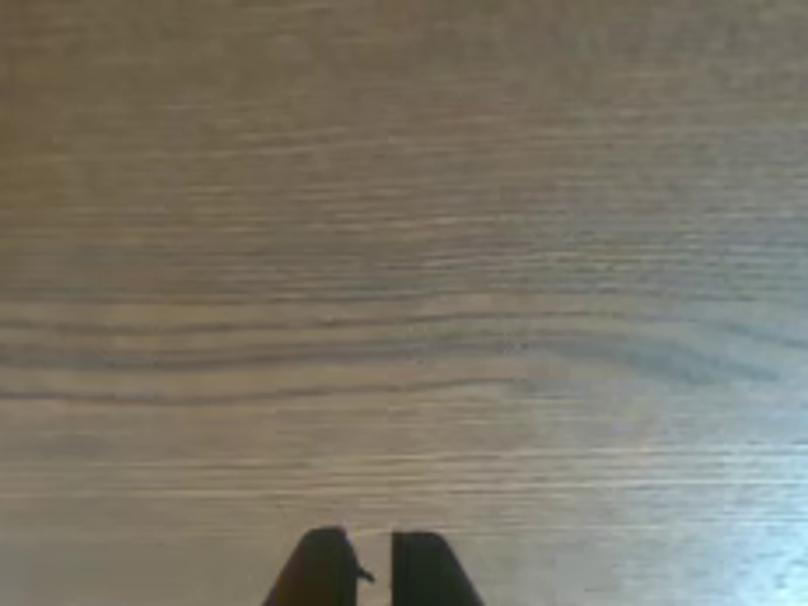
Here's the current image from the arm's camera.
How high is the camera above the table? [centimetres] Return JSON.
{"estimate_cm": 28.9}
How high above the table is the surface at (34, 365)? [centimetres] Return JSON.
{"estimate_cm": 0.0}
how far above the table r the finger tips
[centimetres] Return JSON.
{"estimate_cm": 20.2}
